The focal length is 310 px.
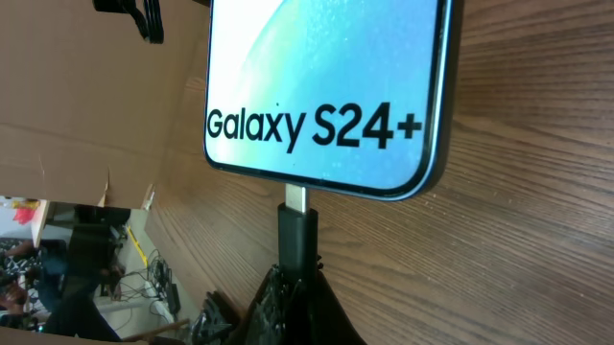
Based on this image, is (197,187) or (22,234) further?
(22,234)

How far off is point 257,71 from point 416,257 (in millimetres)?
285

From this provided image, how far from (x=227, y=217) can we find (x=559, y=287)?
0.47m

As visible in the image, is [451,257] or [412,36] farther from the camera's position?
[451,257]

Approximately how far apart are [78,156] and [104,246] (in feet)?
10.29

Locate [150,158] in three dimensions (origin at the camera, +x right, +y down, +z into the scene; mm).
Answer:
(-402, -33, 809)

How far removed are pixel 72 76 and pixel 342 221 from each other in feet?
2.18

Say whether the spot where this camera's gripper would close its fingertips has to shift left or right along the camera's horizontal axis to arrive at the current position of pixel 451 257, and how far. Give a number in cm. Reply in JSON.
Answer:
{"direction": "right", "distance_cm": 13.8}

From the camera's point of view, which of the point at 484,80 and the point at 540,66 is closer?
the point at 540,66

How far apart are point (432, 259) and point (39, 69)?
79.1cm

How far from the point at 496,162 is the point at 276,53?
0.27 metres

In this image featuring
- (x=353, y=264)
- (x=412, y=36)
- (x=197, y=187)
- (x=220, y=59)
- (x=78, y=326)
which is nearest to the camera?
(x=412, y=36)

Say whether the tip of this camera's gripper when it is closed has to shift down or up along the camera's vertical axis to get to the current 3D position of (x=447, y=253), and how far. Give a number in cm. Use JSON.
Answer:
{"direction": "down", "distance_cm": 4.3}

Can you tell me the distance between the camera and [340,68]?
0.07 meters

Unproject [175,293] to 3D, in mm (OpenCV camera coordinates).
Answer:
(-937, 889, 2244)

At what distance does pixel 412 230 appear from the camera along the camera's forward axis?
321 mm

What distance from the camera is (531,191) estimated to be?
25.6 cm

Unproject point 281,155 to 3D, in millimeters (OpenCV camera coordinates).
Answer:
(-6, -4, 78)

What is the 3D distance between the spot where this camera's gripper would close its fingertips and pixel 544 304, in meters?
0.24

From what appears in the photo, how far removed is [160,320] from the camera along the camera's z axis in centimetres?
232.2

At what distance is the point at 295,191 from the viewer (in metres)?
0.08

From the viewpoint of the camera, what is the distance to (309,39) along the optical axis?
73 mm

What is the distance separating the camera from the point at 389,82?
6.0 cm

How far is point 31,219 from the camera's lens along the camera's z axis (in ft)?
10.28

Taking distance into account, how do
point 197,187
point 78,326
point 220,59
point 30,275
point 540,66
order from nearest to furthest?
point 220,59 < point 540,66 < point 197,187 < point 78,326 < point 30,275

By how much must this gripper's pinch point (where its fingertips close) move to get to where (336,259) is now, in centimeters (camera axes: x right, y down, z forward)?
(3.9, 7.3, 28.6)

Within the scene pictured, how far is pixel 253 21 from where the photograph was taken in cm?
8.6
